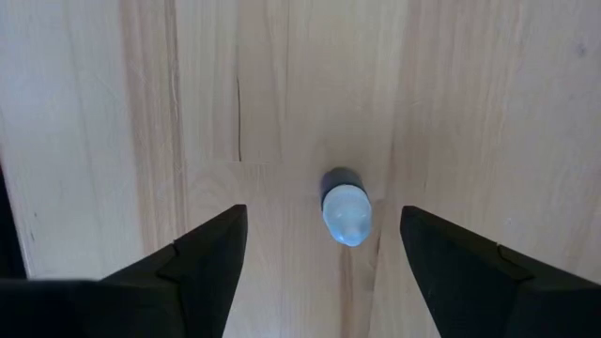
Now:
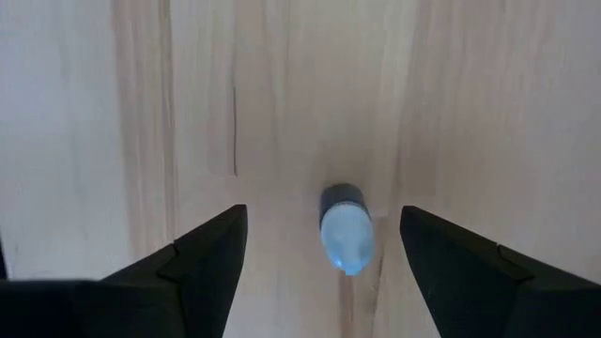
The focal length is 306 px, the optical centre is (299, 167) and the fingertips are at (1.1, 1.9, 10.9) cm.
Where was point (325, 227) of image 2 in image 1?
[326, 207]
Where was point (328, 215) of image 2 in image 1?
[329, 196]
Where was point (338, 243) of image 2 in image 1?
[339, 221]
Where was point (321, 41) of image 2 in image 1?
[320, 39]
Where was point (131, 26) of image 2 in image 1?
[138, 23]
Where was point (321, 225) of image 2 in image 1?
[322, 205]
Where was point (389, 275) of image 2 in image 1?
[386, 254]
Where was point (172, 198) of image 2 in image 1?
[180, 186]
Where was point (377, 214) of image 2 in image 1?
[375, 196]
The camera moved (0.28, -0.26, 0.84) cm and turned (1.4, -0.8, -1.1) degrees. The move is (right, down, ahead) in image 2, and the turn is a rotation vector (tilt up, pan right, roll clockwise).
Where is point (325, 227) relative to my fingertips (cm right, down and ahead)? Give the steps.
Match in image 1: (326, 207)
Lens distortion: small
Without the rotation = (326, 207) rotated by (-1.4, 0.8, 1.1) degrees = (330, 215)
Disparity in y = 215 − 227 = -12 px
Pixels from centre = 215 − 167 = 48 px
Depth = (focal length × move down − pixels from centre × move ahead) / disparity = (306 × (-0.26) − 48 × 0.84) / (-12) = (-79.56 − 40.32) / (-12) = -119.88 / (-12) = 10.0 cm
Right of the camera = (x − centre x) × depth / focal length = (325 − 299) × 10.0 / 306 = 0.8 cm
Down from the camera = (y − centre y) × depth / focal length = (227 − 167) × 10.0 / 306 = 2.0 cm
Offset = (right, down, depth) − fingertips = (0.8, 2.0, 10.0) − (1.1, 1.9, 10.9) = (-0.3, 0.1, -0.9) cm
Between the fingers? yes
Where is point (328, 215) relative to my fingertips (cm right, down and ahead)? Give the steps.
Match in image 1: (329, 196)
Lens distortion: small
Without the rotation = (329, 196) rotated by (-1.4, 0.8, 1.1) degrees = (333, 204)
Disparity in y = 204 − 215 = -11 px
Pixels from centre = 204 − 167 = 37 px
Depth = (focal length × move down − pixels from centre × move ahead) / disparity = (306 × (-0.26) − 37 × 0.84) / (-11) = (-79.56 − 31.08) / (-11) = -110.64 / (-11) = 10.1 cm
Right of the camera = (x − centre x) × depth / focal length = (328 − 299) × 10.1 / 306 = 1.0 cm
Down from the camera = (y − centre y) × depth / focal length = (215 − 167) × 10.1 / 306 = 1.6 cm
Offset = (right, down, depth) − fingertips = (1.0, 1.6, 10.1) − (1.1, 1.9, 10.9) = (-0.1, -0.3, -0.8) cm
Between the fingers? yes
